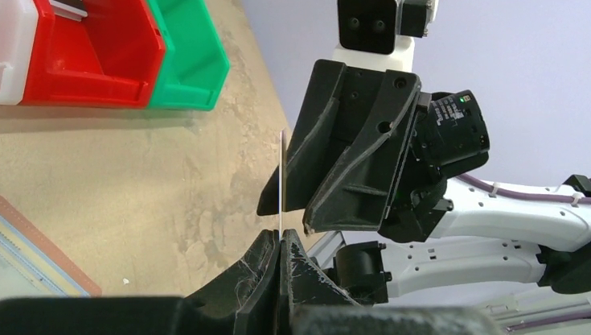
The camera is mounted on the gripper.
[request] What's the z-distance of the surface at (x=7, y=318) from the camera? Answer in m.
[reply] 0.031 m.
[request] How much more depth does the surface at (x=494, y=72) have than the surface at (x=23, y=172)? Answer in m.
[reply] 0.379 m.
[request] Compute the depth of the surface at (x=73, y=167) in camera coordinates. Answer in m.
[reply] 0.296 m.
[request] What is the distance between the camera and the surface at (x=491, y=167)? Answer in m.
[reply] 0.653 m.
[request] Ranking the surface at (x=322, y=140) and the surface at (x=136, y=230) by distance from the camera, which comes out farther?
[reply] The surface at (x=136, y=230).
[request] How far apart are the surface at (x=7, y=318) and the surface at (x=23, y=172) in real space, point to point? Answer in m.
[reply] 0.291 m.
